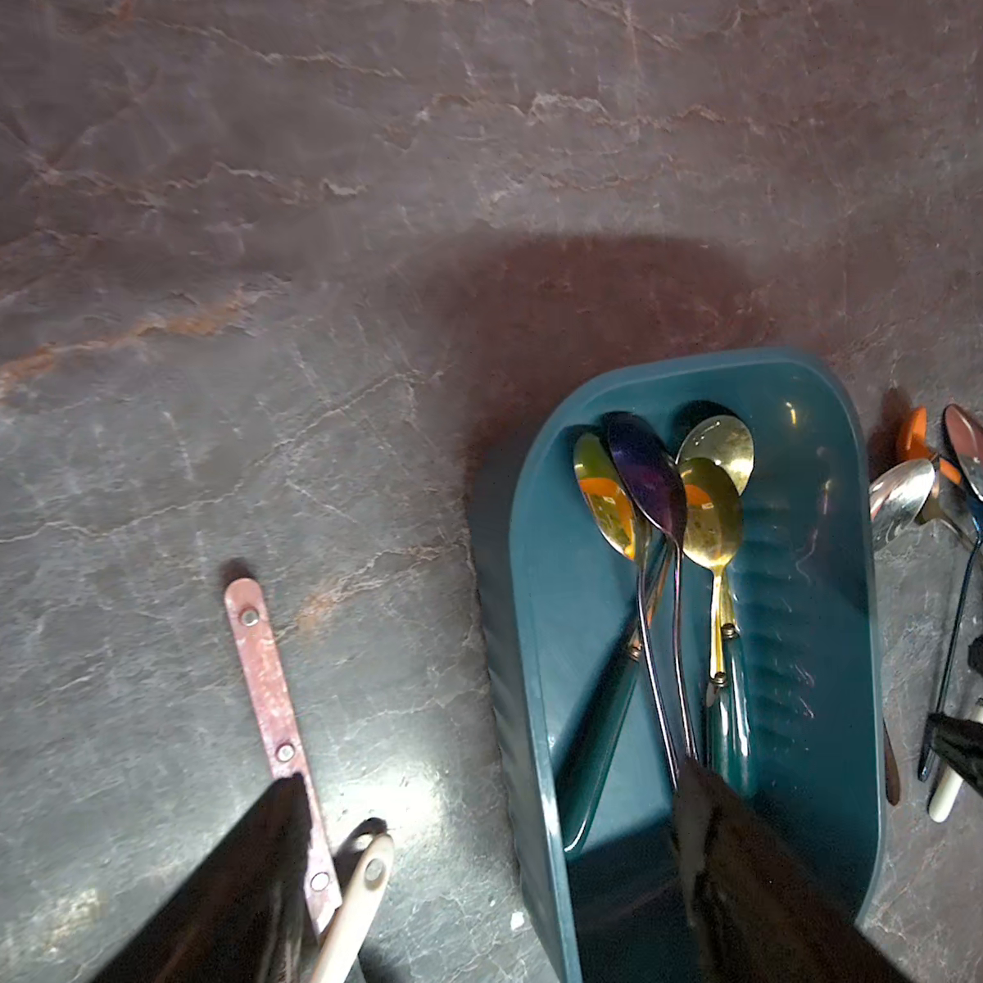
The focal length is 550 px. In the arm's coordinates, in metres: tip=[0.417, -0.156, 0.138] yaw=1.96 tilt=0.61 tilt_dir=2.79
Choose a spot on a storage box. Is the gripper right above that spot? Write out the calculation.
Storage box: pixel (805, 476)
Going straight down, the gripper lands at: (356, 622)
Gap right in the image ≈ 0.193 m
Gap up in the image ≈ 0.049 m
Image right, in the arm's axes = (cos(yaw), sin(yaw)) = (cos(1.96), sin(1.96)) = (-0.379, 0.925)
Image up, in the arm's axes = (-sin(yaw), cos(yaw)) = (-0.925, -0.379)
Move = gap right × image right + gap up × image up = 0.193 × (-0.379, 0.925) + 0.049 × (-0.925, -0.379) = (-0.118, 0.160) m
New position = tip + move = (0.417, -0.156) + (-0.118, 0.160) = (0.299, 0.004) m
Length of the move = √((-0.118)² + 0.160²) = 0.199 m
Lined up (within 0.02 m)? 0.199 ≥ 0.02, so no
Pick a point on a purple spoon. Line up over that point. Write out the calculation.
Purple spoon: pixel (646, 482)
Going straight down, the gripper lands at: (356, 622)
Gap right in the image ≈ 0.121 m
Gap up in the image ≈ 0.048 m
Image right, in the arm's axes = (cos(yaw), sin(yaw)) = (cos(1.96), sin(1.96)) = (-0.379, 0.925)
Image up, in the arm's axes = (-sin(yaw), cos(yaw)) = (-0.925, -0.379)
Move = gap right × image right + gap up × image up = 0.121 × (-0.379, 0.925) + 0.048 × (-0.925, -0.379) = (-0.090, 0.094) m
New position = tip + move = (0.417, -0.156) + (-0.090, 0.094) = (0.327, -0.062) m
Length of the move = √((-0.090)² + 0.094²) = 0.130 m
Lined up already (within 0.02 m)? 0.130 ≥ 0.02, so no
